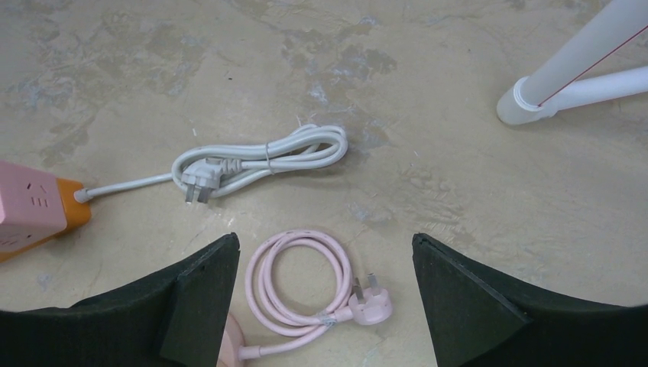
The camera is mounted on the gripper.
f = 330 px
<question>i need the depth for the adapter @ [41, 212]
I need it in meters. No need to be exact.</question>
<answer>0.29m</answer>
<question>How far apart sideways are the gripper tips and the adapter @ [41, 212], and in what direction? I need it in meters. No need to be exact.</question>
<answer>left: 0.25m</answer>
